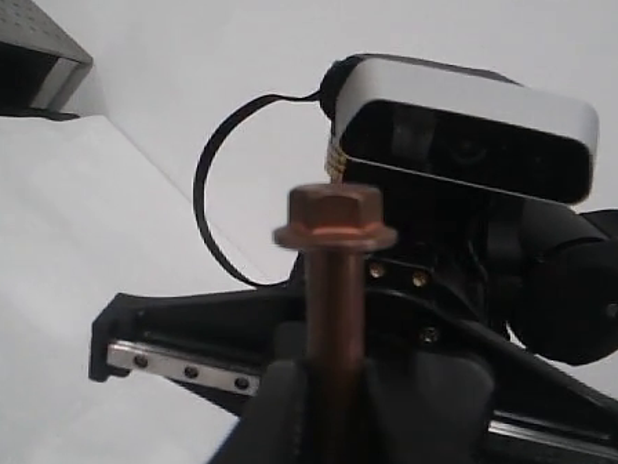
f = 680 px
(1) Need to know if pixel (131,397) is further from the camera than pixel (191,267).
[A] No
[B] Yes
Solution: [A] No
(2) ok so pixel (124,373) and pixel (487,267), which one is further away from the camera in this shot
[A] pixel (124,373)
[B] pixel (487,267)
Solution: [B] pixel (487,267)
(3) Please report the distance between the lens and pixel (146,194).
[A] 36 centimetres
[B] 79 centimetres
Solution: [B] 79 centimetres
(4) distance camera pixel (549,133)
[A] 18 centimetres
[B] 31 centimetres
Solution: [A] 18 centimetres
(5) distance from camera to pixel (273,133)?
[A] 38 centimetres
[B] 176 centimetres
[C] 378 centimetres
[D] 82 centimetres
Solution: [D] 82 centimetres
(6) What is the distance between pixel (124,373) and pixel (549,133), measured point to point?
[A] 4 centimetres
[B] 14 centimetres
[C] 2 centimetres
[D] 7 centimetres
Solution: [B] 14 centimetres
